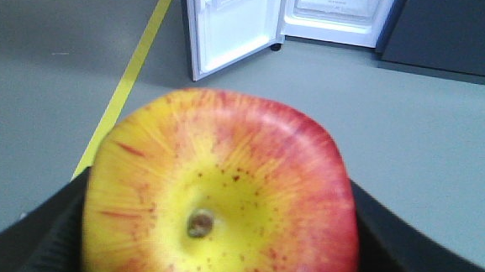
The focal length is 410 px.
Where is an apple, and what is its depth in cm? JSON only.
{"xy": [217, 201], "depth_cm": 9.4}
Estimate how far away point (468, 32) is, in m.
1.365
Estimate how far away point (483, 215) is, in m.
1.207
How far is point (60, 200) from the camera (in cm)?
9.6
